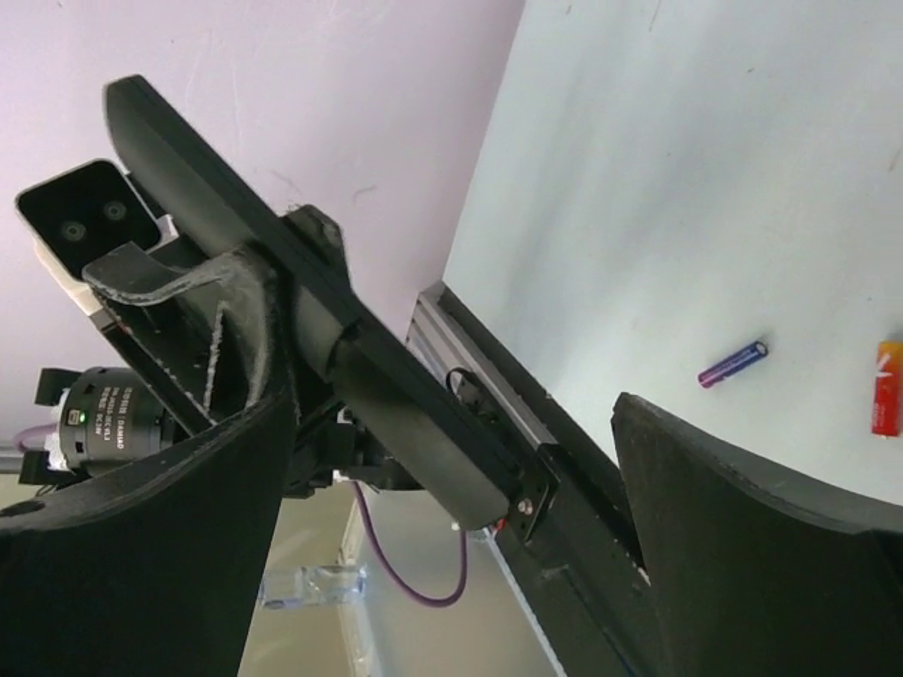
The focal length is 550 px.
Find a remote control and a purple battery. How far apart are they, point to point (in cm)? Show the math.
Remote control: at (397, 397), depth ≈ 13.1 cm
Purple battery: at (732, 364), depth ≈ 31.6 cm
Difference in the image plane ≈ 17.3 cm
Depth difference = 31.6 − 13.1 = 18.5 cm
Distance = √(difference in the image plane² + depth difference²) = √(17.3² + 18.5²) = 25.3 cm
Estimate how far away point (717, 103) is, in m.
0.36
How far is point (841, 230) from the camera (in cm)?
27.6
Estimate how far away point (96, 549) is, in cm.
6.8
